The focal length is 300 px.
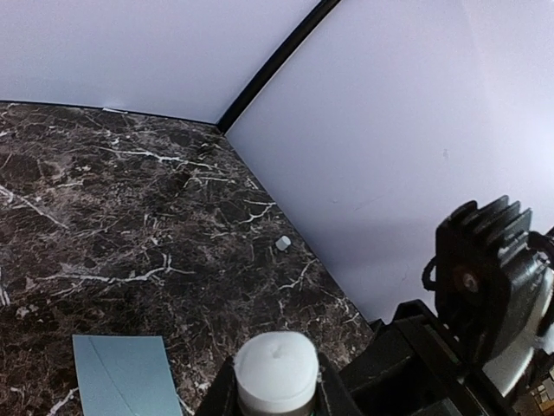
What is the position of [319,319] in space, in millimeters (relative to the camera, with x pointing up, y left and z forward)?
(-216, -98, 552)

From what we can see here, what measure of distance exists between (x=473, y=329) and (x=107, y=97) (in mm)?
689

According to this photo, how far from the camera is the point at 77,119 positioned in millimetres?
456

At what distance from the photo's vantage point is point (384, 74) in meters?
0.64

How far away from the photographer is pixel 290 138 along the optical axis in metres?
0.80

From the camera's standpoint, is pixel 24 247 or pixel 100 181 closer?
pixel 24 247

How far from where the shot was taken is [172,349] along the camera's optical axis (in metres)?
0.32

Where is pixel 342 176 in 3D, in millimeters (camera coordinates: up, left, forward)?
(83, -183, 736)

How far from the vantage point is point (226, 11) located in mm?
554

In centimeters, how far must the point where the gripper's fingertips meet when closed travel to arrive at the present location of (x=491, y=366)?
10.9

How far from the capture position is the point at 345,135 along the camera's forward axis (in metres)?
0.72

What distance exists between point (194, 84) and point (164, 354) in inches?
24.57

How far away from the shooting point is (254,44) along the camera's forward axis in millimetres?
699

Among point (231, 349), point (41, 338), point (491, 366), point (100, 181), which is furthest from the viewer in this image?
point (100, 181)

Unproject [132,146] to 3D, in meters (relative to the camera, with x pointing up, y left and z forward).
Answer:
(0.119, 0.262, 0.520)

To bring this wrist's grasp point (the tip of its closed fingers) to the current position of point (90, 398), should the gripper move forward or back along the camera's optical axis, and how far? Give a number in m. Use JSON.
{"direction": "forward", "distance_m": 0.122}

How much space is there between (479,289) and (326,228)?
2.308 feet

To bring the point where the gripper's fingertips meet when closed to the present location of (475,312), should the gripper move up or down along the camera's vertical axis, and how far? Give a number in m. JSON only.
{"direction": "up", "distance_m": 0.020}

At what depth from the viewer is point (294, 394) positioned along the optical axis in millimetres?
61

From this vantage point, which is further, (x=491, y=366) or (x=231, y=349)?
(x=231, y=349)

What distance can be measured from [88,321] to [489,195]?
0.77 metres

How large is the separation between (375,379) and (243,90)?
2.787ft

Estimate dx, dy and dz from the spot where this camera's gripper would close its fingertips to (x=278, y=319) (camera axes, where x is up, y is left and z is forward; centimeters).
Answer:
(-13.1, -1.2, 38.7)

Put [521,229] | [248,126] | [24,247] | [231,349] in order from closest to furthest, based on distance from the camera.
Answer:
1. [521,229]
2. [24,247]
3. [231,349]
4. [248,126]

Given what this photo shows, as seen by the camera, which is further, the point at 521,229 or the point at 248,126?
the point at 248,126

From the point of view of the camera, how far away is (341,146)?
728mm
